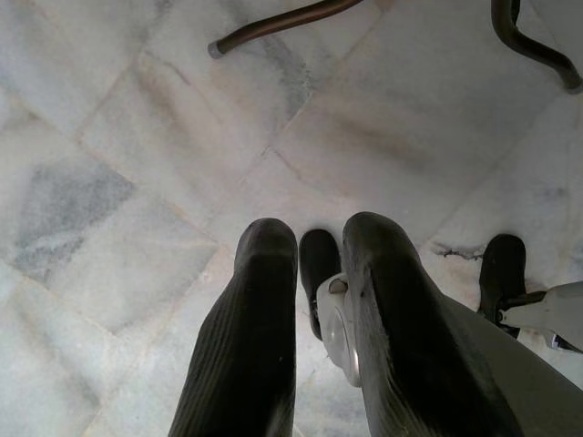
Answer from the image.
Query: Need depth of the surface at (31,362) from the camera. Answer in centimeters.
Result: 66.2 cm
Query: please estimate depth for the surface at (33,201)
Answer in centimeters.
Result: 65.2 cm
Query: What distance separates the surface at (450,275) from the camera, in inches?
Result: 25.5 in
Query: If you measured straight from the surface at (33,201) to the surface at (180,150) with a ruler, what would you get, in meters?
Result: 0.278 m
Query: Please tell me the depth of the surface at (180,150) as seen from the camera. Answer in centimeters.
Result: 64.7 cm
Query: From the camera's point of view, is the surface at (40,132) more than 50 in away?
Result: no
